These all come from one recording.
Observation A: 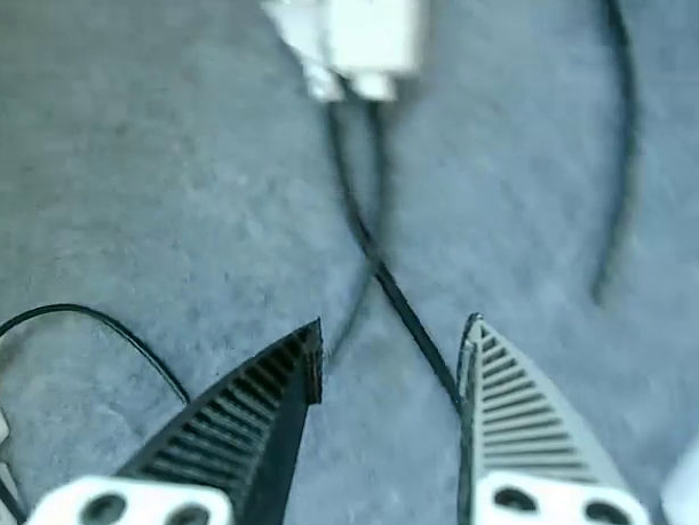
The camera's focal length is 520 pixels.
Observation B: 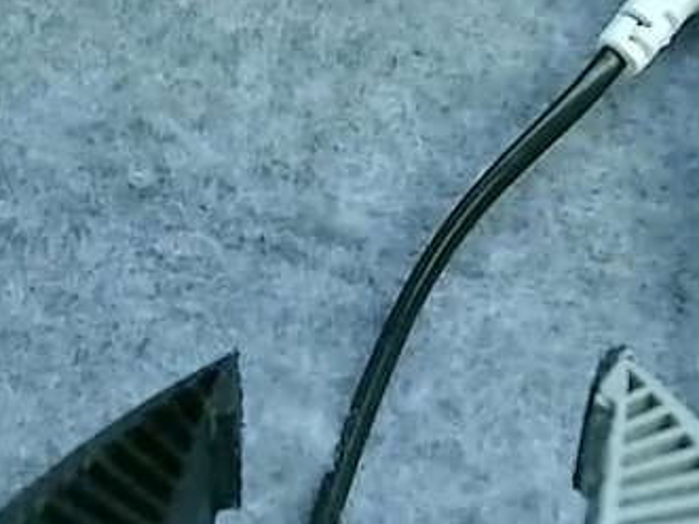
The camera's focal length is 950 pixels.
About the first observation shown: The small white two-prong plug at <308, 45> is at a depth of 18 centimeters.
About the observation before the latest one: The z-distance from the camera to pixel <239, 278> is 21 centimeters.
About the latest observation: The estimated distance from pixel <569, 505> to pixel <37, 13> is 12 centimeters.
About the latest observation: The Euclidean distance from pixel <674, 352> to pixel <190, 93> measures 9 centimeters.
